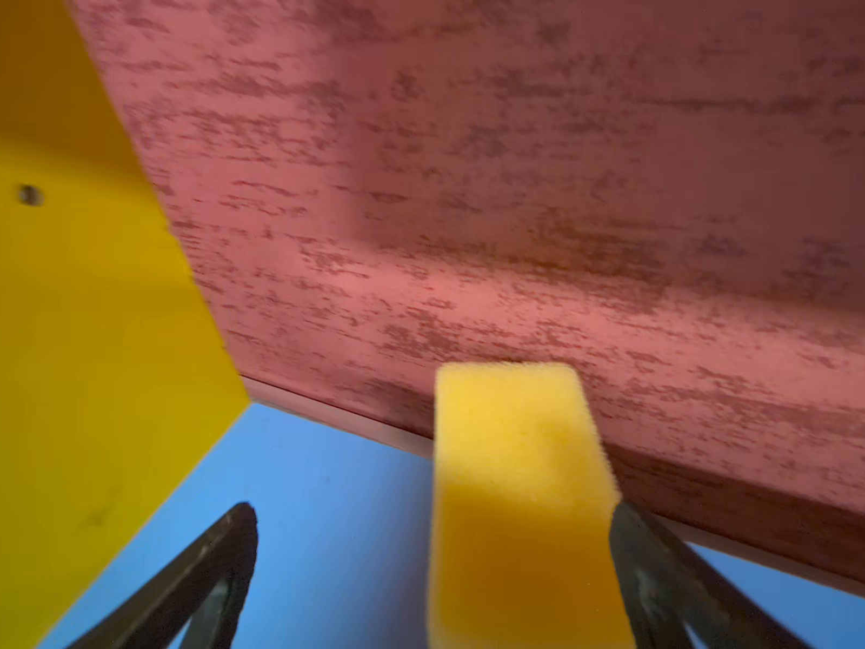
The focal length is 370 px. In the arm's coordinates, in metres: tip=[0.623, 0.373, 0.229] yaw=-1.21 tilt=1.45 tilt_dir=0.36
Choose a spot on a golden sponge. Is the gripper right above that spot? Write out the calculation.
Golden sponge: at (516, 494)
Going straight down, the gripper lands at: (431, 592)
Error right in the image ≈ 0.033 m
Error up in the image ≈ 0.029 m
Image right, in the arm's axes = (cos(yaw), sin(yaw)) = (cos(-1.21), sin(-1.21)) = (0.353, -0.936)
Image up, in the arm's axes = (-sin(yaw), cos(yaw)) = (0.936, 0.353)
Move = error right × image right + error up × image up = 0.033 × (0.353, -0.936) + 0.029 × (0.936, 0.353) = (0.039, -0.021) m
Goal = tip + move = (0.623, 0.373) + (0.039, -0.021) = (0.662, 0.352) m
Length of the move = √(0.039² + (-0.021)²) = 0.044 m
Lined up (within 0.02 m)? 0.044 ≥ 0.02, so no
